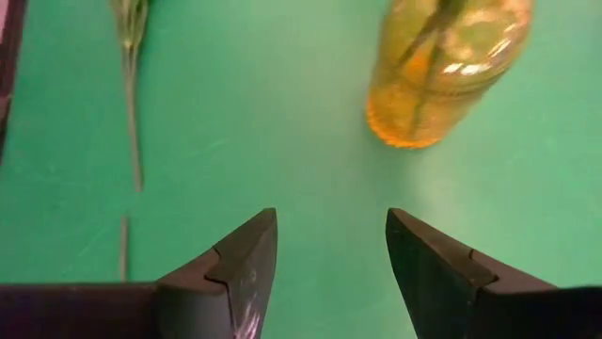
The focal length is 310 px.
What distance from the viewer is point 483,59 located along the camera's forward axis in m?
0.13

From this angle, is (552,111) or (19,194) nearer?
(552,111)

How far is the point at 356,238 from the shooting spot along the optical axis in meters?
0.20

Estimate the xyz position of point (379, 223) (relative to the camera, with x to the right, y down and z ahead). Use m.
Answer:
(0.050, 0.035, 0.206)

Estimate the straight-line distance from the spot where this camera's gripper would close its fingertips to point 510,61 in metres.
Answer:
0.10

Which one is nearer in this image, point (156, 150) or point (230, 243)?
point (230, 243)

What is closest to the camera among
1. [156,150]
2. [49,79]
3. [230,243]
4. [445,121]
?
[230,243]

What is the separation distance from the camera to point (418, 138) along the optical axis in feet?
0.65

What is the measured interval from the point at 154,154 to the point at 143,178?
20 millimetres

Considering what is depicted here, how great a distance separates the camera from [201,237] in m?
0.21

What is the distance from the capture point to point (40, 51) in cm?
27.2

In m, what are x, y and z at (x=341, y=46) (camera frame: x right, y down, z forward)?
(0.029, -0.100, 0.244)

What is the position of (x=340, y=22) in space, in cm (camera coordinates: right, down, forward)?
(2.9, -12.3, 25.0)

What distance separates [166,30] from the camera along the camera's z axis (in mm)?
265

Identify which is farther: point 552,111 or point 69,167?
point 69,167

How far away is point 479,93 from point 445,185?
80mm

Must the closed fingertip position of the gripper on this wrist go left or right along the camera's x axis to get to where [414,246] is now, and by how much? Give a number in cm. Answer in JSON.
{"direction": "right", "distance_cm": 1.9}

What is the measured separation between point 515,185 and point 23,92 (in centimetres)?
39.9

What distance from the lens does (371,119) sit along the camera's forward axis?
0.21 metres

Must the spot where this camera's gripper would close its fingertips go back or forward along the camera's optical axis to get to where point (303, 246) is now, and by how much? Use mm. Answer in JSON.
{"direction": "forward", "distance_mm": 98}

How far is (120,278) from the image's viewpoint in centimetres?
21.3

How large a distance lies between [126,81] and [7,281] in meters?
0.17

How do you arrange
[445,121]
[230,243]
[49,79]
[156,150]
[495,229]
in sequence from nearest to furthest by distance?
[230,243] → [445,121] → [495,229] → [156,150] → [49,79]

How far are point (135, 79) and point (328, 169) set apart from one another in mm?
181

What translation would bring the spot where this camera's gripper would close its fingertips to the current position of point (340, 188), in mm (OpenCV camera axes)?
(14, -6, 106)

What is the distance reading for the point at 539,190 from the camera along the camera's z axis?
0.20 m

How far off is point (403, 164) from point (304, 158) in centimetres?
7.1
